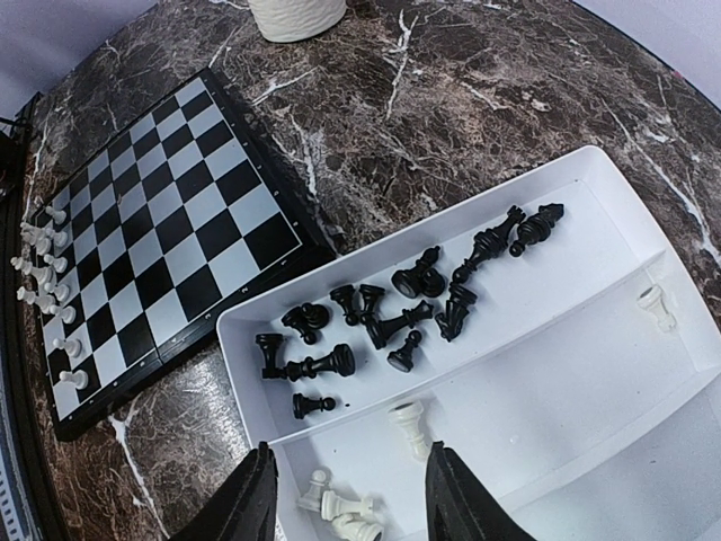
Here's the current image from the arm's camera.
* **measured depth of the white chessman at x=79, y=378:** 9.7 inches
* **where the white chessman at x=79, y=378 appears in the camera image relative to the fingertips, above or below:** above
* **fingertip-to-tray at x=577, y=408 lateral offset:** 5.1 inches right
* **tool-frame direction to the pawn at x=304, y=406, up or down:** down
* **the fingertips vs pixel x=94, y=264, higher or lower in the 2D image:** lower
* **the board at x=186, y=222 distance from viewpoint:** 11.0 inches
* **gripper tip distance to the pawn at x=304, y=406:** 4.9 inches
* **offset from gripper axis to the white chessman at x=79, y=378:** 8.5 inches left, 3.8 inches down
